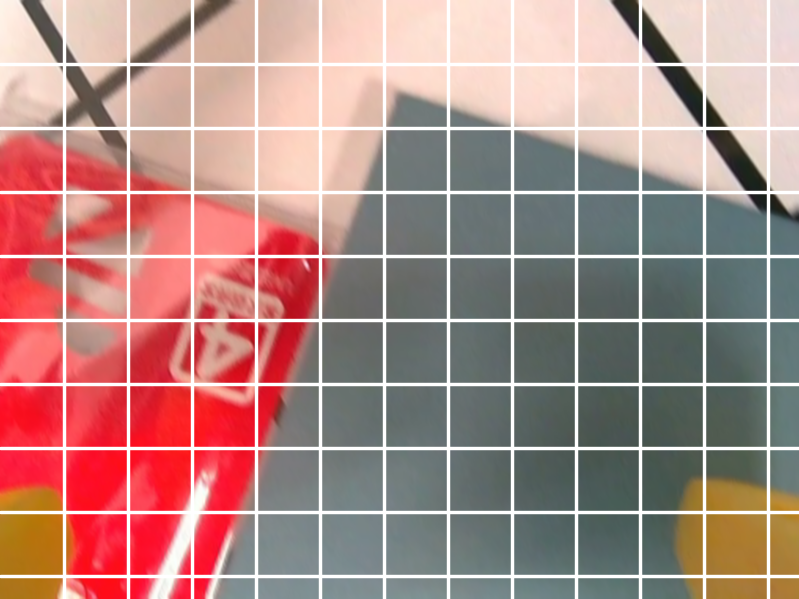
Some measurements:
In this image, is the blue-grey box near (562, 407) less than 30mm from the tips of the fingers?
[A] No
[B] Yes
[A]
